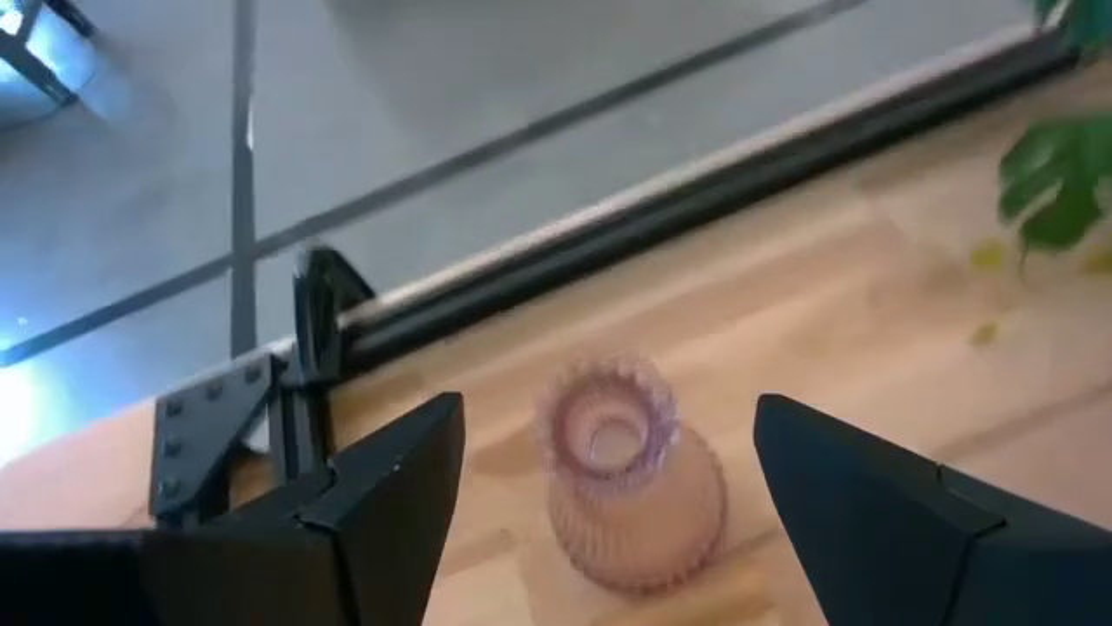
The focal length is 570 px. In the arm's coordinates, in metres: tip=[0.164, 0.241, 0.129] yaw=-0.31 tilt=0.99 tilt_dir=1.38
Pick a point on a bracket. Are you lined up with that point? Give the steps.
Bracket: at (228, 418)
Where the gripper would land if lowered straight down: (627, 475)
Error right in the picture ≈ -0.156 m
Error up in the picture ≈ 0.047 m
Picture right, in the arm's axes = (cos(yaw), sin(yaw)) = (cos(-0.31), sin(-0.31)) = (0.952, -0.305)
Picture up, in the arm's axes = (-sin(yaw), cos(yaw)) = (0.305, 0.952)
Move = error right × picture right + error up × picture up = -0.156 × (0.952, -0.305) + 0.047 × (0.305, 0.952) = (-0.134, 0.092) m
Goal = tip + move = (0.164, 0.241) + (-0.134, 0.092) = (0.030, 0.333) m
Distance to move = √((-0.134)² + 0.092²) = 0.163 m
Lined up (within 0.02 m)? 0.163 ≥ 0.02, so no
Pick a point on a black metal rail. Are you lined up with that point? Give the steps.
Black metal rail: at (697, 207)
Where the gripper would land if lowered straight down: (627, 475)
Error right in the picture ≈ 0.035 m
Error up in the picture ≈ 0.133 m
Picture right, in the arm's axes = (cos(yaw), sin(yaw)) = (cos(-0.31), sin(-0.31)) = (0.952, -0.305)
Picture up, in the arm's axes = (-sin(yaw), cos(yaw)) = (0.305, 0.952)
Move = error right × picture right + error up × picture up = 0.035 × (0.952, -0.305) + 0.133 × (0.305, 0.952) = (0.074, 0.116) m
Goal = tip + move = (0.164, 0.241) + (0.074, 0.116) = (0.238, 0.357) m
Distance to move = √(0.074² + 0.116²) = 0.138 m
Lined up (within 0.02 m)? 0.138 ≥ 0.02, so no
